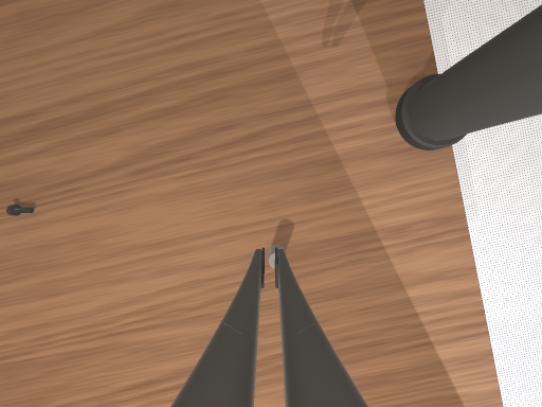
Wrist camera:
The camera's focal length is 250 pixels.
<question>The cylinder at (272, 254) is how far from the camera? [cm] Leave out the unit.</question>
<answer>29.1</answer>
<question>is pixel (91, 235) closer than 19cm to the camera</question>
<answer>No</answer>
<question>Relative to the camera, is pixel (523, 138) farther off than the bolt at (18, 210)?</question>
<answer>Yes</answer>
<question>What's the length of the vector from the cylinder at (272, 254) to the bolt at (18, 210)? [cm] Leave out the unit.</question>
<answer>34.3</answer>
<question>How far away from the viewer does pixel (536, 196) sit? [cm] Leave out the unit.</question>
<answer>98.2</answer>
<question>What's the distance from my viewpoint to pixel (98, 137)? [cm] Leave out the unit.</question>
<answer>33.5</answer>
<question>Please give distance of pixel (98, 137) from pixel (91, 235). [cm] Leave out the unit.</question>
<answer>13.4</answer>
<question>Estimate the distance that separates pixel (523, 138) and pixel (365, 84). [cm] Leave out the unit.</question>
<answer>108.4</answer>
